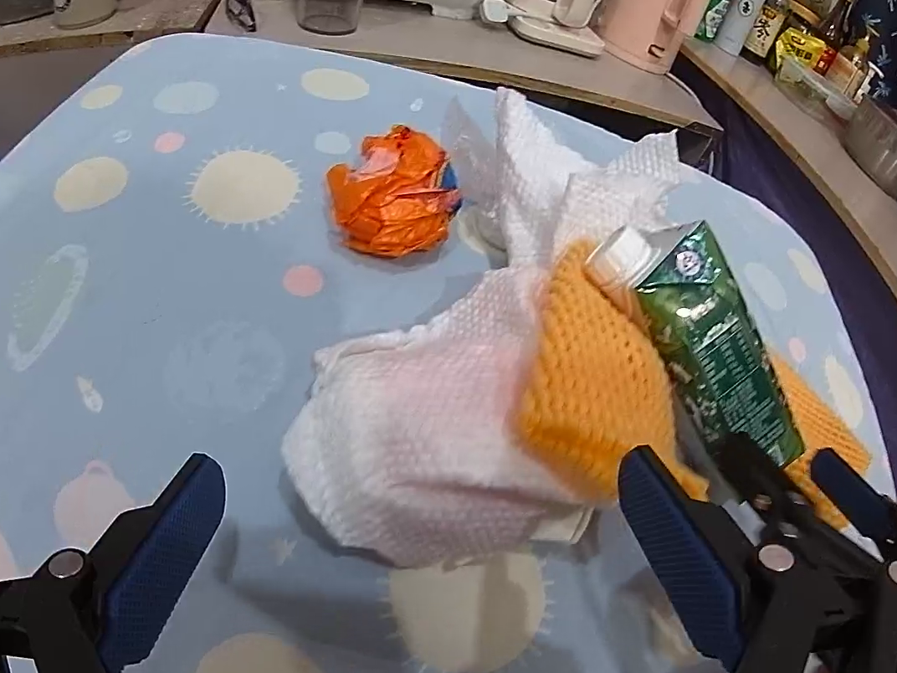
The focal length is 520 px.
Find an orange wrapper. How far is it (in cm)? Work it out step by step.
Position in the image: (395, 206)
Endpoints: (332, 211), (451, 175)
Size in the image = √((451 − 332)² + (211 − 175)²) = 124 px
Real size ≈ 5.9 cm
Distance = focal length × real size ÷ size in the image = 520 × 5.9 ÷ 124 = 24.7 cm
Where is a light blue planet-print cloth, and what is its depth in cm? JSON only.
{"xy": [130, 300], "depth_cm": 21.0}
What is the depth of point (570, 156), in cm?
24.7
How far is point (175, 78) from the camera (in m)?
0.332
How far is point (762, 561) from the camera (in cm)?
6.3
